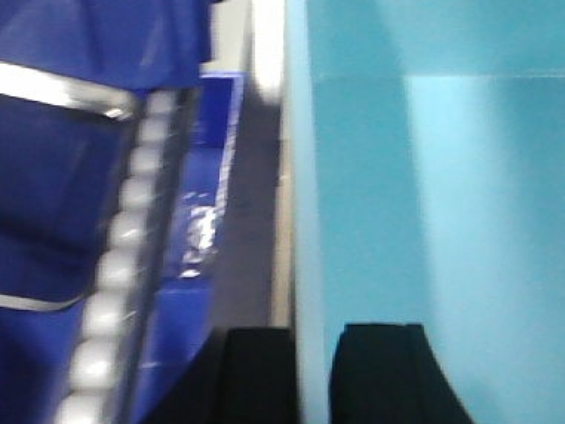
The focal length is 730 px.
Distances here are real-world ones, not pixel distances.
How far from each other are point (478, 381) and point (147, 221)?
35.8cm

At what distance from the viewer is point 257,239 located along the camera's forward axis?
1.289ft

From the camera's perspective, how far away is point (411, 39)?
0.743ft

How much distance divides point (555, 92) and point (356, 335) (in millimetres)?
167

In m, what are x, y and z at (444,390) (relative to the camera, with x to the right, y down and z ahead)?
(0.021, 0.023, 0.096)

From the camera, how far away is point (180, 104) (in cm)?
61.1

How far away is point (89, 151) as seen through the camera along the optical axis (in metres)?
0.591

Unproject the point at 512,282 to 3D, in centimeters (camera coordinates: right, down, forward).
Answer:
(6.8, 2.1, 21.5)

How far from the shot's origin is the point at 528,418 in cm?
20.6

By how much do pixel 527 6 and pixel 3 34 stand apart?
0.476 meters

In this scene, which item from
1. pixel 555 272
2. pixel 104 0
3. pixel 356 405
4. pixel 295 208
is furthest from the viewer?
pixel 104 0

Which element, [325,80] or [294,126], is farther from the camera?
[325,80]

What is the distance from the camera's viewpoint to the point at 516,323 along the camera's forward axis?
213 millimetres

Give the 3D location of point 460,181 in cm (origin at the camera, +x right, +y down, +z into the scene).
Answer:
(5.6, -1.0, 22.7)

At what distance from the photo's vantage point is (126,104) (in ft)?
2.019

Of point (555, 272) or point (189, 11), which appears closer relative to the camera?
point (555, 272)

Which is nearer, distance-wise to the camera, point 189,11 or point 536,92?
point 536,92

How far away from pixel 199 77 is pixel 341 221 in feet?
1.287

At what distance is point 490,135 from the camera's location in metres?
0.232

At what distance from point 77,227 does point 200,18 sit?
18.3 cm

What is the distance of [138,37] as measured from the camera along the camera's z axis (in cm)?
57.0

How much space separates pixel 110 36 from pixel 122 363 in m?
0.265

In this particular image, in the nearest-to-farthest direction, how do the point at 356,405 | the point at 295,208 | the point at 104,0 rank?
the point at 356,405
the point at 295,208
the point at 104,0
